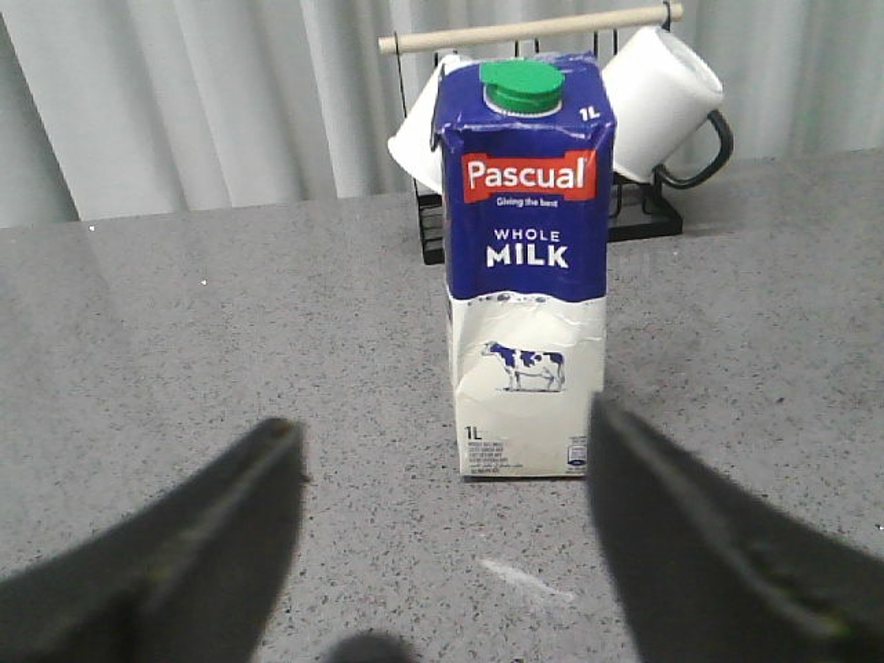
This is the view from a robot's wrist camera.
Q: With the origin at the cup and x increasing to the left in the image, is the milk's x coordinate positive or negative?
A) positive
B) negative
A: A) positive
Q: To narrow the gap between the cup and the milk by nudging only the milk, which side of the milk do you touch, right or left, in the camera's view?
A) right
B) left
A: B) left
